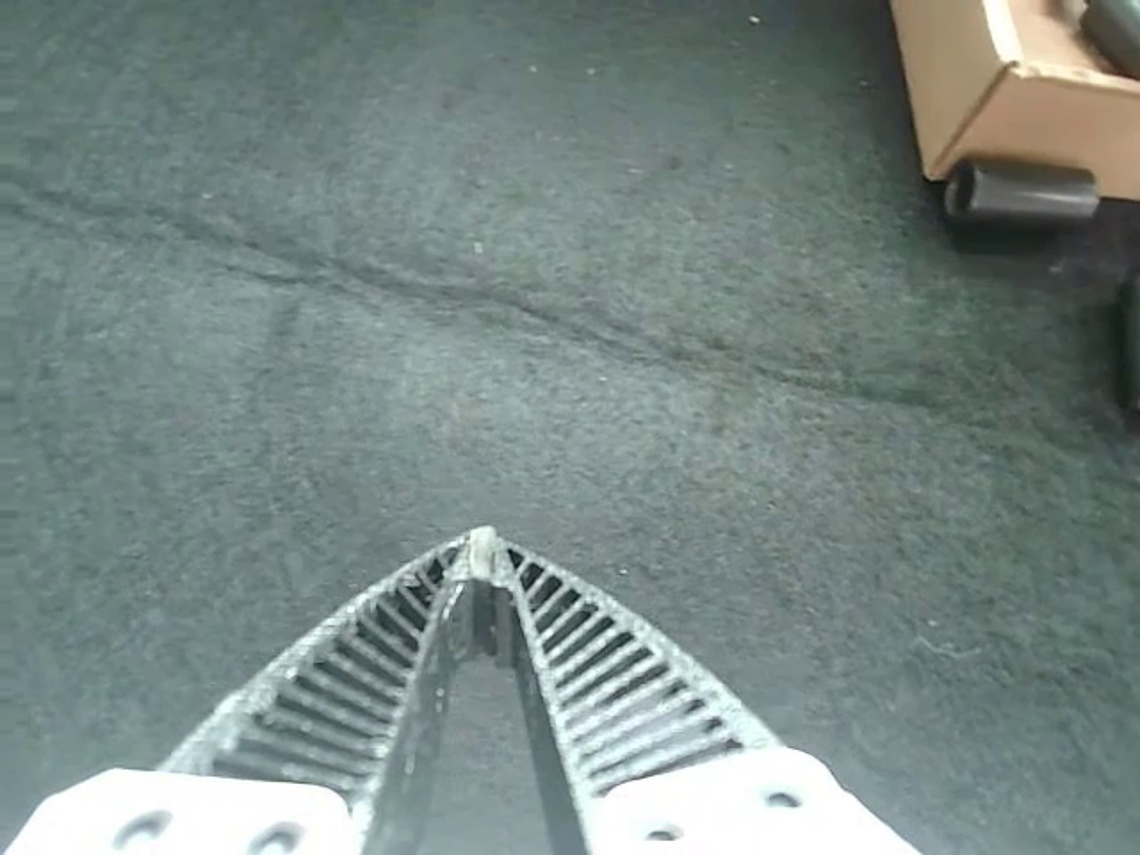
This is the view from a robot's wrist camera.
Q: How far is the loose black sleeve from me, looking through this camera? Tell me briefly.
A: I'd estimate 20.9 centimetres.
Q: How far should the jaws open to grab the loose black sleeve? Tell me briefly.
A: I'd say 1.7 centimetres.
